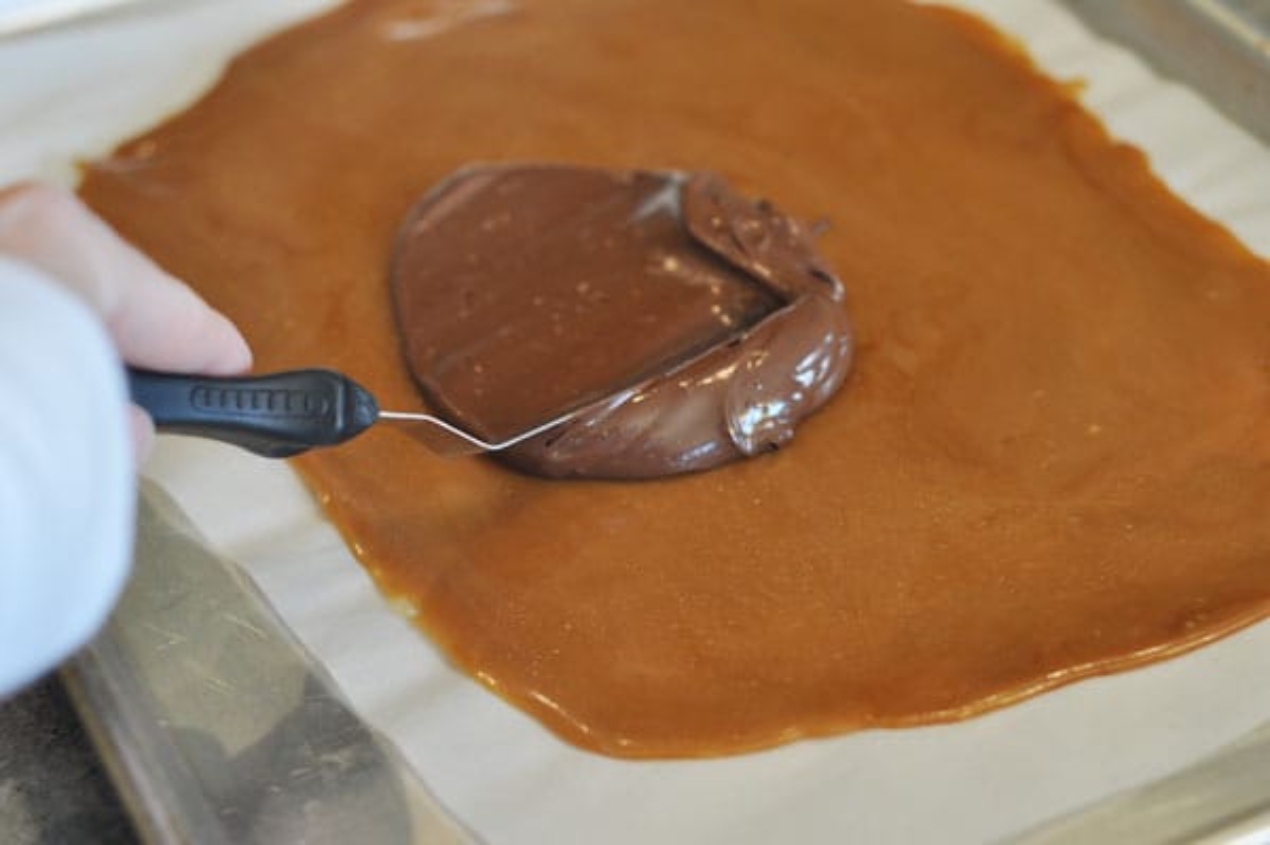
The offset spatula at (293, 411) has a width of 22mm.
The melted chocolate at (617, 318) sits 720mm from the camera.
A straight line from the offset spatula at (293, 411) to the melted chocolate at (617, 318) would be 171mm long.
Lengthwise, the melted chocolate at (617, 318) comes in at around 159mm.
